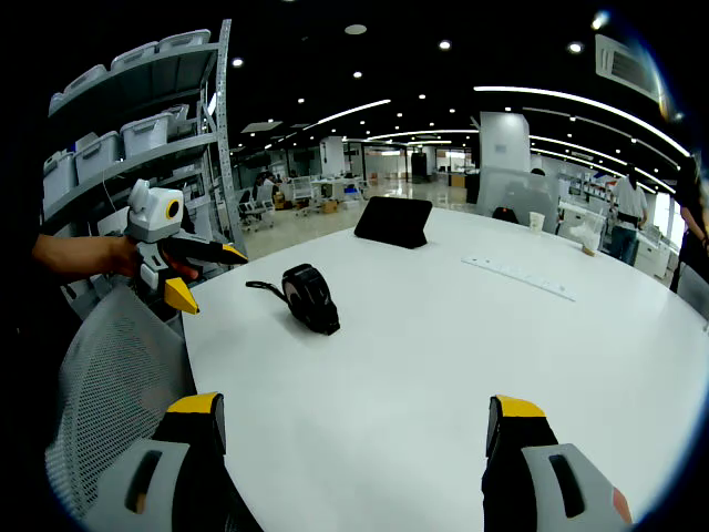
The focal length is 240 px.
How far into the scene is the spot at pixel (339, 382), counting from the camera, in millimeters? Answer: 249
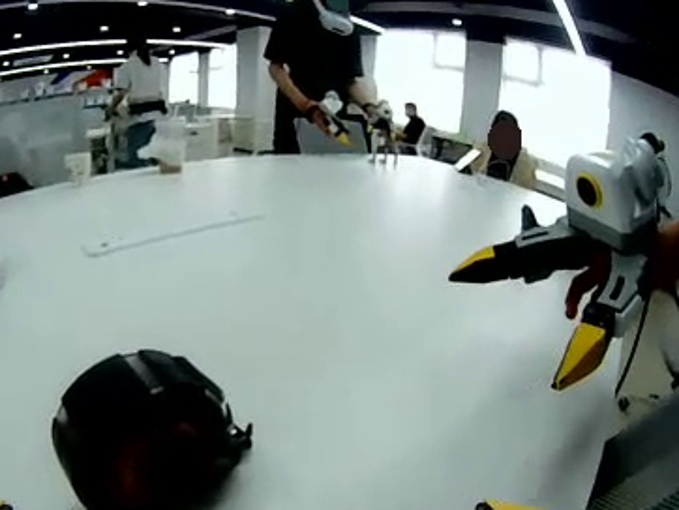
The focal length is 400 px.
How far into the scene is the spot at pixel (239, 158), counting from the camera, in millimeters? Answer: 1331
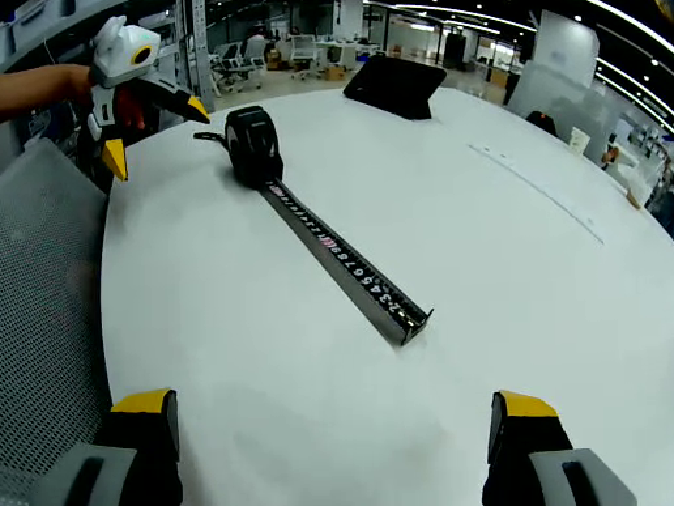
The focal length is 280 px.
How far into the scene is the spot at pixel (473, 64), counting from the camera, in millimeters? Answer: 4136
